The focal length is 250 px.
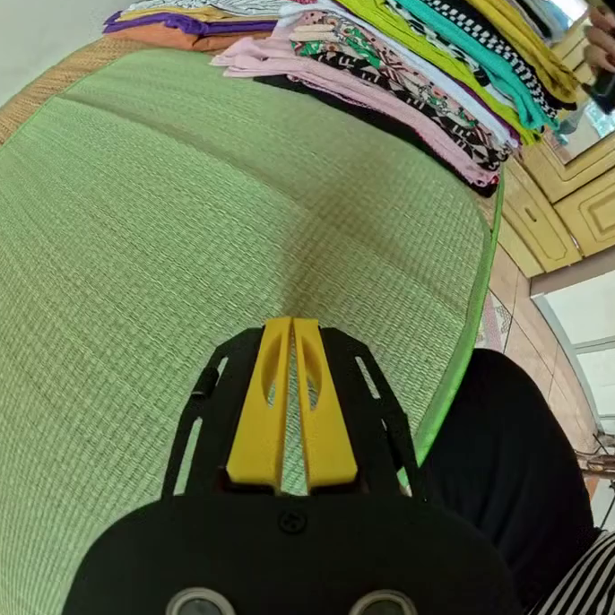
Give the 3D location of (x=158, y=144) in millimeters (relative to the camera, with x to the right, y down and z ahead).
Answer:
(-193, -223, 264)

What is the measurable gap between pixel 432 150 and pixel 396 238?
219 millimetres

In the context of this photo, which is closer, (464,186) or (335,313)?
(335,313)

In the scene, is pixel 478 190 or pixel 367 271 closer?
pixel 367 271

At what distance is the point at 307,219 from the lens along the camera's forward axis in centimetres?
27.3

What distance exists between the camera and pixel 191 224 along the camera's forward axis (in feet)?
0.791

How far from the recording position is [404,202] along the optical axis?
319mm

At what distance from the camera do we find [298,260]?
0.255 meters

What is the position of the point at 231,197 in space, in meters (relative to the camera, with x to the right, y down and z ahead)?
(-0.082, -0.123, 0.260)

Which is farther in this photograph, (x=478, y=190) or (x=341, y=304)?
(x=478, y=190)

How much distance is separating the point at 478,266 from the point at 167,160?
439 mm

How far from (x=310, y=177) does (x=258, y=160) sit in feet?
0.223

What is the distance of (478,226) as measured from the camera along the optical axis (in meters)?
0.348

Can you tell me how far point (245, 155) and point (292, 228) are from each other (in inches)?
4.92

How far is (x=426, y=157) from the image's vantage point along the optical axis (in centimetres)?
36.7

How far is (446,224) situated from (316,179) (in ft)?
0.632

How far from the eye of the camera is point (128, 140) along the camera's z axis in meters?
0.257

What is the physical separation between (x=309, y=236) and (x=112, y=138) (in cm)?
33.3

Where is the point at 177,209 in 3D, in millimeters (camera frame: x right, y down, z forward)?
(-139, -109, 242)

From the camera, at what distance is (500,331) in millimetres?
1151

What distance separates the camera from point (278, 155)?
0.970 feet
